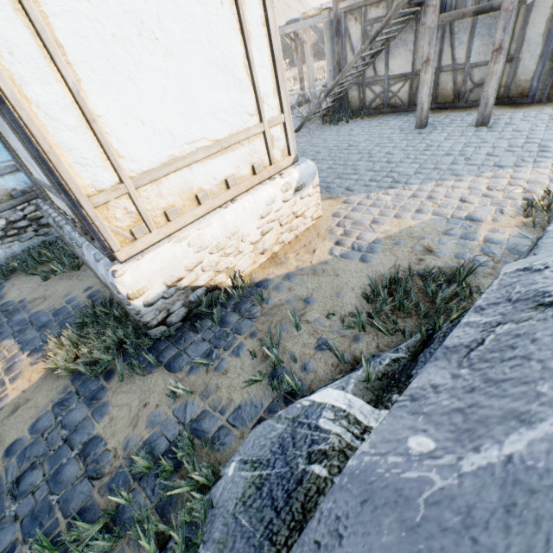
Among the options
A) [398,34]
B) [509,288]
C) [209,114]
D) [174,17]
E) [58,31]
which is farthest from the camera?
[398,34]

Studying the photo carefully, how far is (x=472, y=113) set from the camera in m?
7.58

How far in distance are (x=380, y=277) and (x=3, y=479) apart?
4256mm

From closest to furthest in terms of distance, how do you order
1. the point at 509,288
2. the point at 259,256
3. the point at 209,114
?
the point at 509,288
the point at 209,114
the point at 259,256

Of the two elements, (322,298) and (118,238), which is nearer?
(118,238)

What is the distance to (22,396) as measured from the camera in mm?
3166

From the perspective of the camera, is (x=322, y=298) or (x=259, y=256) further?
(x=259, y=256)

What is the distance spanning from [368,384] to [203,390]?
1.57 m

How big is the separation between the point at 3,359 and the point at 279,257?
13.2ft

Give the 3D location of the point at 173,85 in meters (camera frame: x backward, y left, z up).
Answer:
(-2.82, 1.05, 1.95)

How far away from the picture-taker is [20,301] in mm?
4793

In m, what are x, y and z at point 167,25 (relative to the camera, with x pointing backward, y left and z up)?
(-2.62, 1.04, 2.38)

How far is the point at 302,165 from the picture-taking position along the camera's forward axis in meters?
4.26

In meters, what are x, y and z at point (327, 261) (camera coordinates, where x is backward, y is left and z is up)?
(-3.91, -0.73, 0.21)

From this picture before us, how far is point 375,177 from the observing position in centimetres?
571

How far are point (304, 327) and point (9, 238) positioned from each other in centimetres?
668

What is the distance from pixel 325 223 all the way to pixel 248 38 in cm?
266

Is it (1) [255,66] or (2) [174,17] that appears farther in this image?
(1) [255,66]

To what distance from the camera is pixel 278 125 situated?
3.94 meters

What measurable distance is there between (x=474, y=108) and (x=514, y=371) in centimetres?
969

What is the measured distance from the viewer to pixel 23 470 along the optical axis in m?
2.50

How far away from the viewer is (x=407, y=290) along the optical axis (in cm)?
320

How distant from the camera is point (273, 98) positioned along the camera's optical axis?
12.2ft
